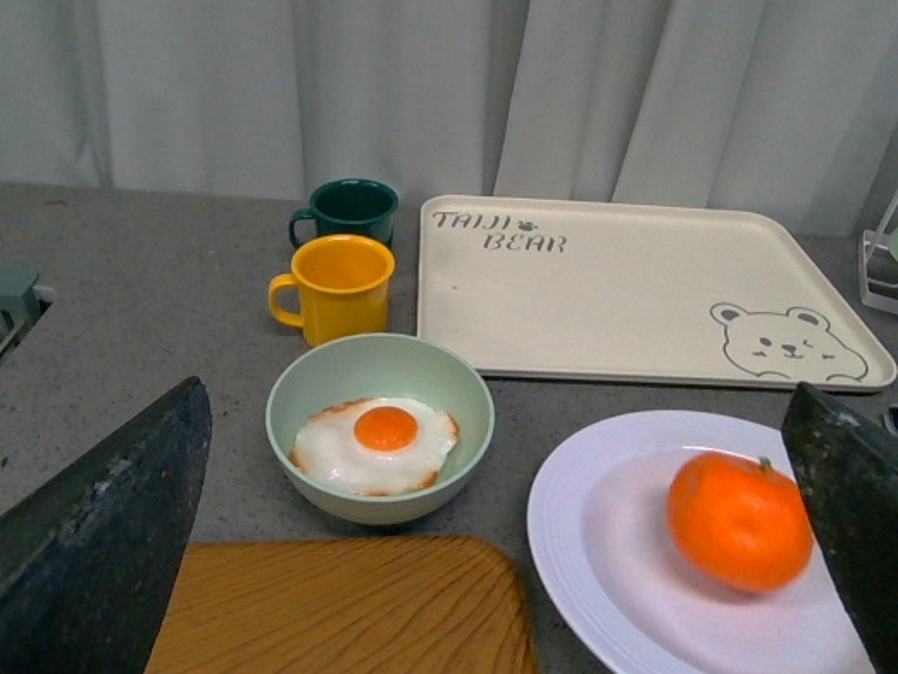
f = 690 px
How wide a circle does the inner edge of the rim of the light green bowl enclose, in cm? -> 13.0 cm.
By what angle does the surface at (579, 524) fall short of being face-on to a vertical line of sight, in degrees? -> 21°.
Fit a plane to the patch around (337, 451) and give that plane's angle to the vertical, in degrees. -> 83°.
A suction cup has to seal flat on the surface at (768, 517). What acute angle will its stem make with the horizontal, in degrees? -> 66°.
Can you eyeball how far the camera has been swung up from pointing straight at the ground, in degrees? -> 52°.
